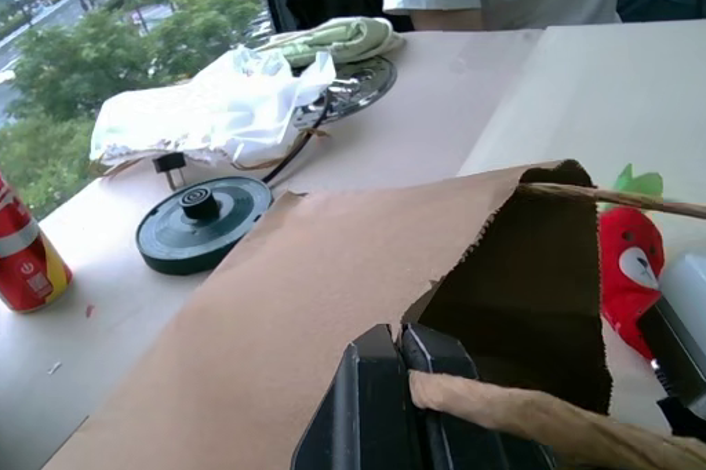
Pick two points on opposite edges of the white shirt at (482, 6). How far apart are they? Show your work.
Physical size ≈ 34.2 cm
Edges: (384, 6), (615, 6)
Size in the image = 615 - 384 = 231 px
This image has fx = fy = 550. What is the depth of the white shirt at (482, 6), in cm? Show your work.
Distance = focal length × physical size / size in the image = 550 × 34.2 / 231 = 81.4 cm
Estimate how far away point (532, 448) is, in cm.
6.2
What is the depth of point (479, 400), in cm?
6.3
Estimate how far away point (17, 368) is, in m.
0.382
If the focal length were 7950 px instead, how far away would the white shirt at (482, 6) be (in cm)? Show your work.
Distance = focal length × physical size / size in the image = 7950 × 34.2 / 231 = 1177.0 cm
